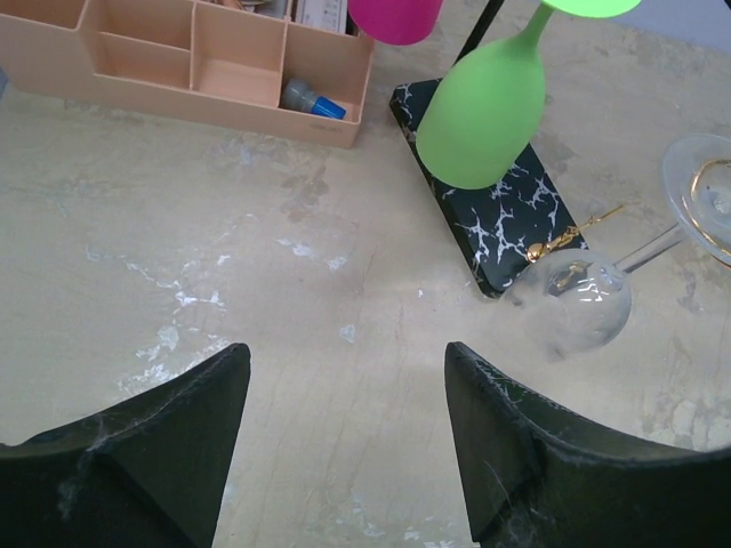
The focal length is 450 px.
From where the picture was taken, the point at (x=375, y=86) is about 20.5 inches away.
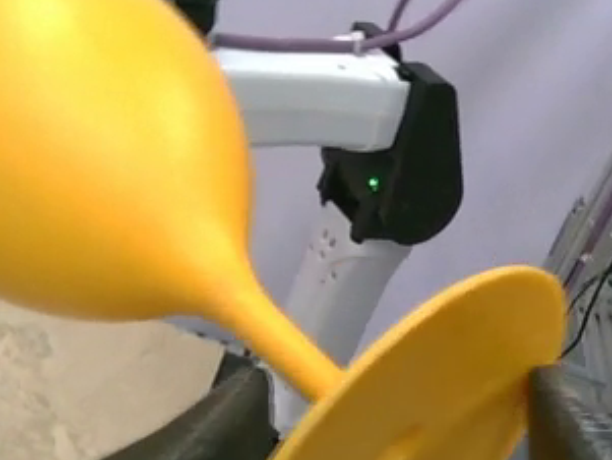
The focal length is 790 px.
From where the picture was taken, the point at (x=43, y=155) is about 6.0 inches away.
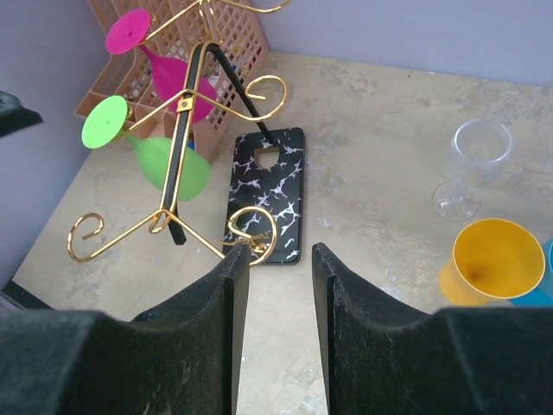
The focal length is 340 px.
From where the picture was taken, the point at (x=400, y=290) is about 20.3 inches away.
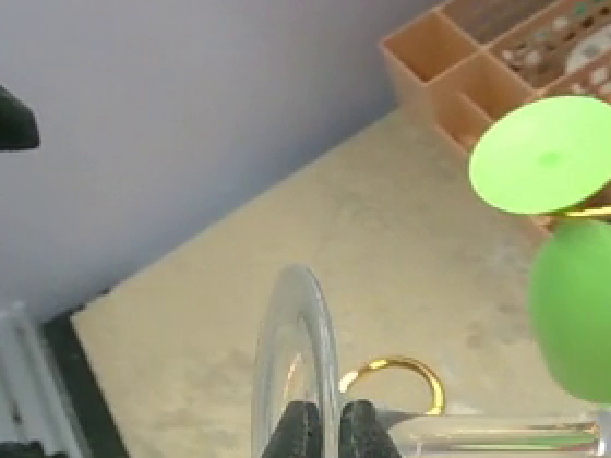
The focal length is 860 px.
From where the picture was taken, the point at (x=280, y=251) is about 31.9 inches away.
